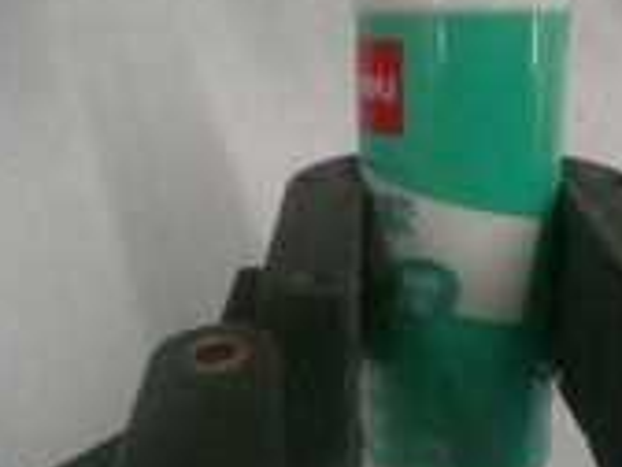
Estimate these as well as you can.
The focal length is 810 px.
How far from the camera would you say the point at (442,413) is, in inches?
approximately 3.8 inches
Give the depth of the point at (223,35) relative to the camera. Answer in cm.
approximately 20.3 centimeters
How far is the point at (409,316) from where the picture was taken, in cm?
approximately 9.4 centimeters
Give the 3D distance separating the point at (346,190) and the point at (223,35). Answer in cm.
approximately 11.8 centimeters
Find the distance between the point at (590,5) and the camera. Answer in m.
approximately 0.227 meters
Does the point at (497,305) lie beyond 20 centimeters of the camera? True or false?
false
